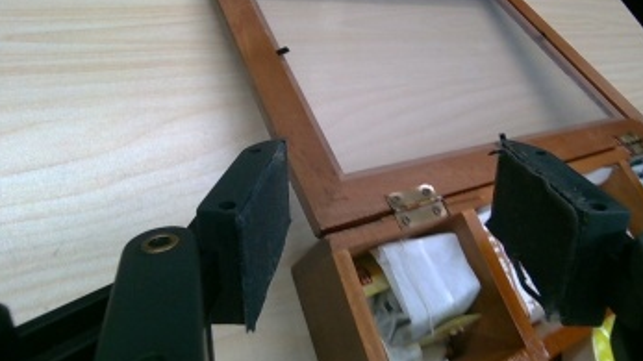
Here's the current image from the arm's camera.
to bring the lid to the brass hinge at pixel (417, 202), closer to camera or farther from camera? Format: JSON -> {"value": "closer"}
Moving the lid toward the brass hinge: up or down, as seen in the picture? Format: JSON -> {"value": "down"}
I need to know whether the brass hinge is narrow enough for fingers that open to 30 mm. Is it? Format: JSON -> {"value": true}
